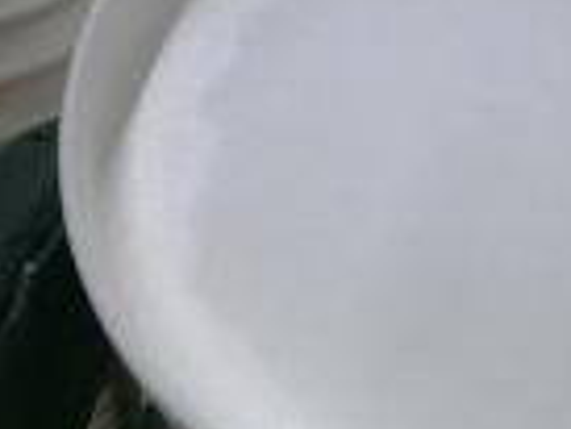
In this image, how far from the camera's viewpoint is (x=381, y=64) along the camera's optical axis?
0.270 feet

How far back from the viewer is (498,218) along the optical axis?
3.09 inches

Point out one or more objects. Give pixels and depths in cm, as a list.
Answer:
- single white cup (464, 156): 8.0 cm

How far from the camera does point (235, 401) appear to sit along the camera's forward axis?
7.7cm

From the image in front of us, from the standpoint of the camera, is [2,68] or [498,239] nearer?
[498,239]

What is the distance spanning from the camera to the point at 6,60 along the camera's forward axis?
0.139 m

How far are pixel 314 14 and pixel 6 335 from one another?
0.039 metres

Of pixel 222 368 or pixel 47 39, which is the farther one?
pixel 47 39

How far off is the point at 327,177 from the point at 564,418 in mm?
28

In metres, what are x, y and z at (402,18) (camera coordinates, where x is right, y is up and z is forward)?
(0.011, 0.018, 0.083)

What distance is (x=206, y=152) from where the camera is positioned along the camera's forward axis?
0.274ft

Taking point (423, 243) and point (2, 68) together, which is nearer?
point (423, 243)

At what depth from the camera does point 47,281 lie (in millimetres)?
81

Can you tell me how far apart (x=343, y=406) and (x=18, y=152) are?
0.040m

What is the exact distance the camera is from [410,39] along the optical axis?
0.270 ft

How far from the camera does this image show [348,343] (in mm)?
78

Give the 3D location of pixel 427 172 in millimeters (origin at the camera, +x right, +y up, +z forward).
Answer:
(13, 4, 80)
